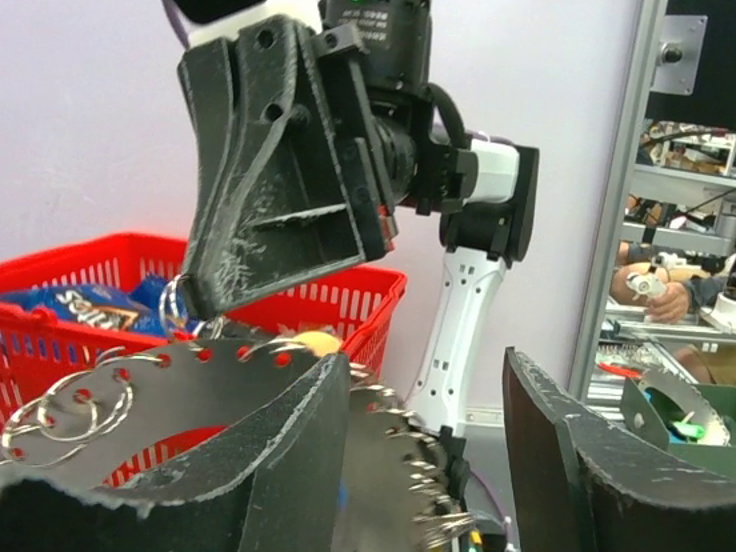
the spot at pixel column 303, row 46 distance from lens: 230 millimeters.
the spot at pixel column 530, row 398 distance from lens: 110 millimeters.
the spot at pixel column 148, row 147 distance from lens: 858 millimeters.
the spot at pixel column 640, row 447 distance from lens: 86 millimeters.
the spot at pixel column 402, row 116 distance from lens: 347 millimeters.
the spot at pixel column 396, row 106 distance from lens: 332 millimeters.
